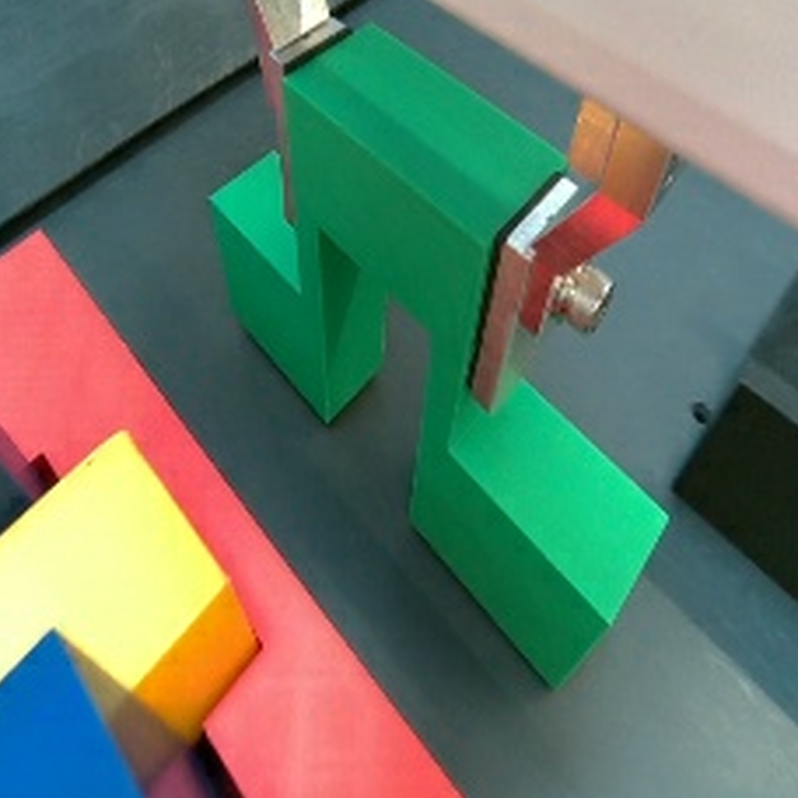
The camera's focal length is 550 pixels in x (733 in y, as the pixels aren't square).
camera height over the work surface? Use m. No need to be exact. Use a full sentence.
The lens's height over the work surface is 0.18m.
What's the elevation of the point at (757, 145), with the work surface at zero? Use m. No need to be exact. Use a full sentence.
Measured up from the work surface, the point at (757, 145) is at 0.14m.
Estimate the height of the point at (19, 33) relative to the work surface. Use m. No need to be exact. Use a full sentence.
Relative to the work surface, the height of the point at (19, 33) is 0.05m.
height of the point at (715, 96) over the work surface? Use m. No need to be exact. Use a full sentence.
Relative to the work surface, the height of the point at (715, 96) is 0.14m.
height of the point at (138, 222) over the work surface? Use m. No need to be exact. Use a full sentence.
The point at (138, 222) is 0.00m above the work surface.
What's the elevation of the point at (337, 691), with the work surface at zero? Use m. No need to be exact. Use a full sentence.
Measured up from the work surface, the point at (337, 691) is at 0.05m.
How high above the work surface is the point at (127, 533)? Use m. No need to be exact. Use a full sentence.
Relative to the work surface, the height of the point at (127, 533) is 0.08m.
